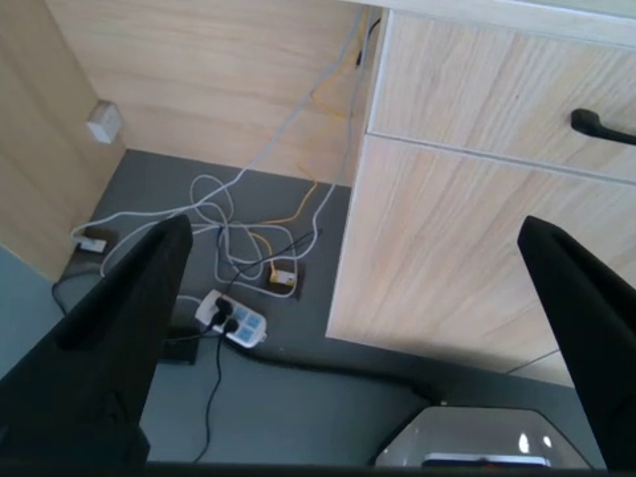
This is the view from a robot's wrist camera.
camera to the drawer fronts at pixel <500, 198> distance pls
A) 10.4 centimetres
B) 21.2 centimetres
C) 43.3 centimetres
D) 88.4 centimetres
C
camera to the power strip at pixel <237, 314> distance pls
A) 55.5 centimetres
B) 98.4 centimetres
B
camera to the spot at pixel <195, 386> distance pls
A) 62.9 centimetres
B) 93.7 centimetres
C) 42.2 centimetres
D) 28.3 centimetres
B
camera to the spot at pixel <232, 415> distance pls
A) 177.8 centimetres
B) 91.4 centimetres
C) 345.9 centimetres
B
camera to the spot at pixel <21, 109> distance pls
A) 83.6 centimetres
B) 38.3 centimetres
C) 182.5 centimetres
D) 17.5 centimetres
A
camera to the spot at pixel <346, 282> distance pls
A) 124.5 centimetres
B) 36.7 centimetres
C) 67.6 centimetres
C
